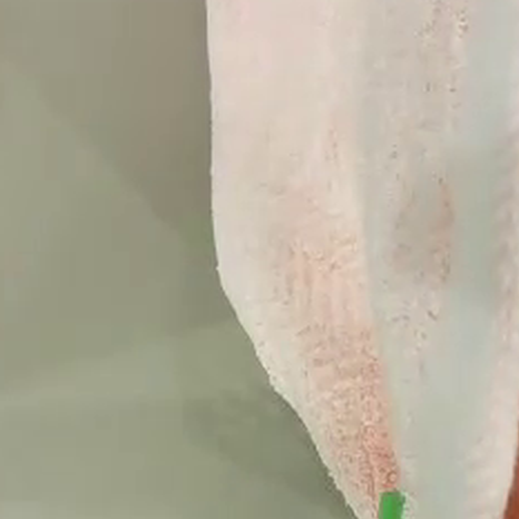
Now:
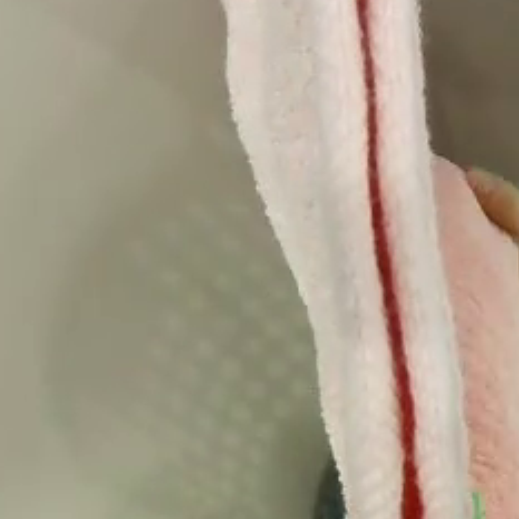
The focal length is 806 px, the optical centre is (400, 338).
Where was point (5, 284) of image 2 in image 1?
[132, 228]
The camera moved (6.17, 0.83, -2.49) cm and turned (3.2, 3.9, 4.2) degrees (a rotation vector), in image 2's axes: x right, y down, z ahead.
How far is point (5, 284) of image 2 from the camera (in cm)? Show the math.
Match in image 1: (132, 228)
Lens distortion: too large to triangulate
Depth by eye ≈ 49.7 cm
